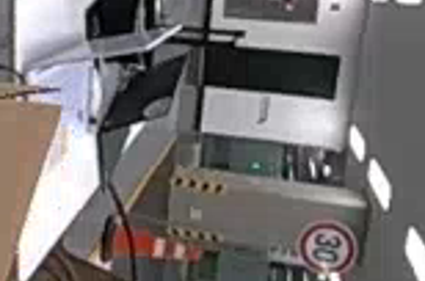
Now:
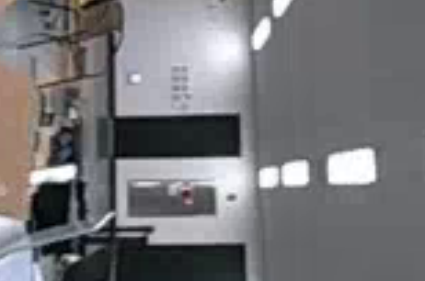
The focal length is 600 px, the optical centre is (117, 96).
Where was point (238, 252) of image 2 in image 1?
[332, 63]
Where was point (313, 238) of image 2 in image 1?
[414, 60]
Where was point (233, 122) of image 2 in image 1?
out of view
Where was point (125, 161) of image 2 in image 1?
out of view
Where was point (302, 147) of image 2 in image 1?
out of view
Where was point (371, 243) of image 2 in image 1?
out of view
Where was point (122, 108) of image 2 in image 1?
out of view
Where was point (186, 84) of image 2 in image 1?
out of view
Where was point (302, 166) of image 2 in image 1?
out of view
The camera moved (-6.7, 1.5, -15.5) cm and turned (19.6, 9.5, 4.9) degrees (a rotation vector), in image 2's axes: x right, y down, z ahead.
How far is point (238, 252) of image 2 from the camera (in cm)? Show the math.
In image 1: (332, 63)
Lens distortion: small
Corrected for the turn = (332, 63) rotated by (-19.6, -9.5, -4.9) degrees = (235, 256)
Shift in y = 256 - 252 = 4 px, too small to triangulate
Depth: about 986.0 cm
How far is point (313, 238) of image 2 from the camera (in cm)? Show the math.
In image 1: (414, 60)
Lens distortion: small
Corrected for the turn = (414, 60) rotated by (-19.6, -9.5, -4.9) degrees = (310, 245)
Shift in y = 245 - 238 = 7 px, too small to triangulate
Depth: about 641.8 cm
